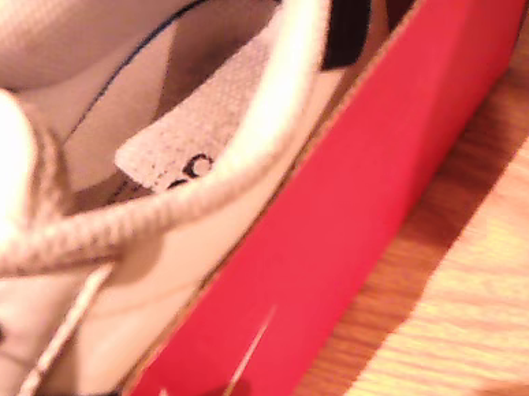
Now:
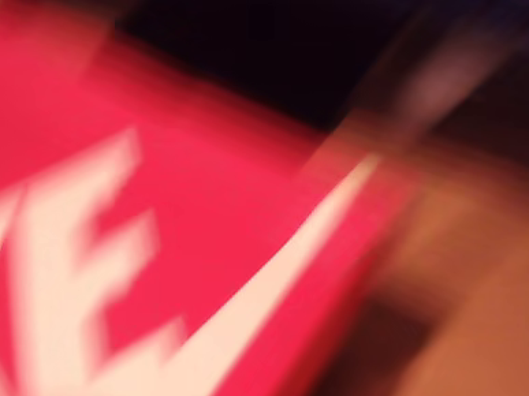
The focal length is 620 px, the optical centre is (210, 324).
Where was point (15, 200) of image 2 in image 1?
out of view
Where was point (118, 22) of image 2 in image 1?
out of view
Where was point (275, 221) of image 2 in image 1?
out of view
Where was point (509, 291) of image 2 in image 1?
out of view
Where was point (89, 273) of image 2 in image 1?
out of view
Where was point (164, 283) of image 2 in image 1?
out of view
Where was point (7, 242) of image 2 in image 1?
out of view
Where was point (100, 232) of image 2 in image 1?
out of view
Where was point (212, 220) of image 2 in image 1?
out of view
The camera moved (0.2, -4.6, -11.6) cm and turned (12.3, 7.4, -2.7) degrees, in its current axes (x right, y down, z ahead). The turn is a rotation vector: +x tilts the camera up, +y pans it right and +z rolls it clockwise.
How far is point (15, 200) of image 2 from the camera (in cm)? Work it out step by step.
Match in image 1: out of view, so can't triangulate
Estimated depth ≈ 25.0 cm
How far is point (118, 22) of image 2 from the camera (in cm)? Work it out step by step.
Match in image 1: out of view, so can't triangulate
Estimated depth ≈ 47.9 cm
